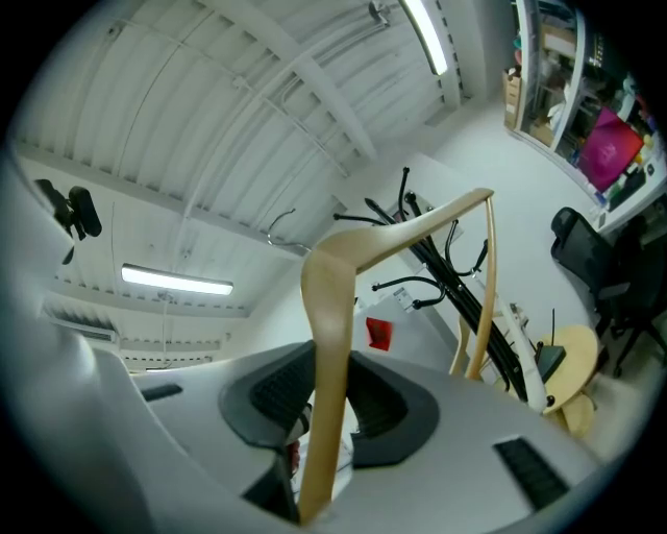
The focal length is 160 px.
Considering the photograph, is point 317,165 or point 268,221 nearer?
point 317,165

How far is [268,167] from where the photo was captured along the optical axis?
1297 mm

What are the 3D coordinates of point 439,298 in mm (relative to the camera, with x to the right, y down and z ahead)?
(244, 81, 320)

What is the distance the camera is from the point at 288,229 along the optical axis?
1.979m

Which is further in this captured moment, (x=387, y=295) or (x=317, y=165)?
(x=317, y=165)

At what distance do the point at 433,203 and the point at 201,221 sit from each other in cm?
199.7

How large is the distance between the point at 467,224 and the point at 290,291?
84.13 inches

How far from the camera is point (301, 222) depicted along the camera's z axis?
1.995 meters

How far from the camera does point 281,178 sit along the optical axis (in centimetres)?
145.2

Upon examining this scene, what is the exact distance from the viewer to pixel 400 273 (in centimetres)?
115.5

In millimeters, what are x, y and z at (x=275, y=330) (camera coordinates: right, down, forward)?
(-883, 1005, 2205)

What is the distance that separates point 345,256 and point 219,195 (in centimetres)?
169.3

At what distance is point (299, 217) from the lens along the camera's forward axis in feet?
6.310

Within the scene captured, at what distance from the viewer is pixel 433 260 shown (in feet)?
1.186

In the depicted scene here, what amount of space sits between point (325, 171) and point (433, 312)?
5.545ft

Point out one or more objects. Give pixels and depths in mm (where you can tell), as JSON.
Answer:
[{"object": "rack", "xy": [459, 278], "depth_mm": 322}, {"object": "hanger", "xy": [330, 345]}]

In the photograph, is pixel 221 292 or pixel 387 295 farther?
pixel 221 292

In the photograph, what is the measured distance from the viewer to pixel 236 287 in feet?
7.397
